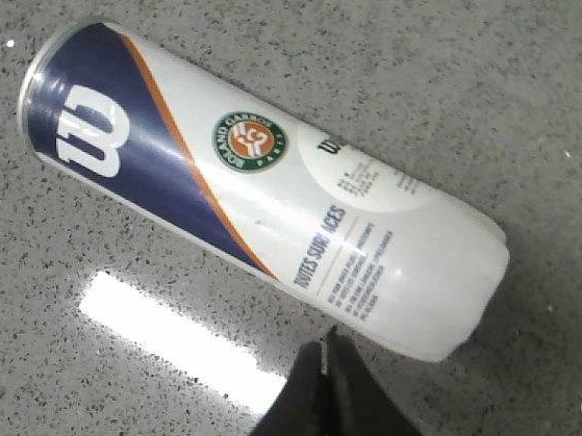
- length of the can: 20.6 centimeters
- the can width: 6.7 centimeters
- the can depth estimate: 19.8 centimeters
